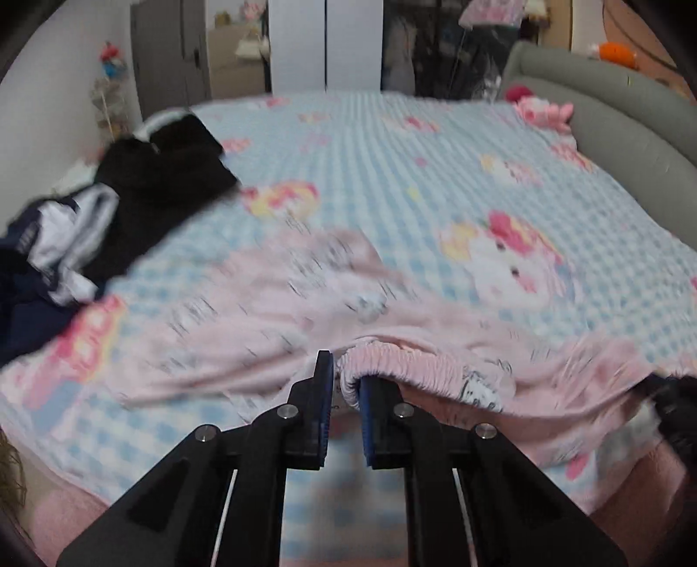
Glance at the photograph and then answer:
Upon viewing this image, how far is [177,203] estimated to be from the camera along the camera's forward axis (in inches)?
11.82

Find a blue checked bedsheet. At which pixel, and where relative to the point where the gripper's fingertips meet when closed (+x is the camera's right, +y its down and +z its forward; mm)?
[392, 175], offset (86, -230, 293)

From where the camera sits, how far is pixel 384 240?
29.3 centimetres

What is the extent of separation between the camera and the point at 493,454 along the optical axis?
0.175 ft

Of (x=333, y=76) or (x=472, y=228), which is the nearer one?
(x=472, y=228)

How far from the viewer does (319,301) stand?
194 mm

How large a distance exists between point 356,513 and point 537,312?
0.808 feet

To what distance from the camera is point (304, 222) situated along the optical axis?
12.43 inches

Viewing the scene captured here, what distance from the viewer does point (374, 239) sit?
29.3 centimetres

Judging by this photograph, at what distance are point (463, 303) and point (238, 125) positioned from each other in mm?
832

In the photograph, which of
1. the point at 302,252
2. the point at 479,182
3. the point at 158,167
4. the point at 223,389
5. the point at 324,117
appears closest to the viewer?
the point at 223,389

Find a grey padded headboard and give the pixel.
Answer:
(623, 118)

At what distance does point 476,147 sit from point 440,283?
1.713 ft

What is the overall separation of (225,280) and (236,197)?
201mm

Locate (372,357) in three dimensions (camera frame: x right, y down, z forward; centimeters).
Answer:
(1.2, 2.7, 10.2)

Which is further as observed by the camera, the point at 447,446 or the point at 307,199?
the point at 307,199

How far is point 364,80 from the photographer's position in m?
1.439

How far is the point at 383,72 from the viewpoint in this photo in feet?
4.641

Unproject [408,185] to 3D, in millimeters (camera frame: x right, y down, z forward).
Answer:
(106, -166, 398)

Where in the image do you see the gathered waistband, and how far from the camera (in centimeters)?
(414,367), 10.2 centimeters
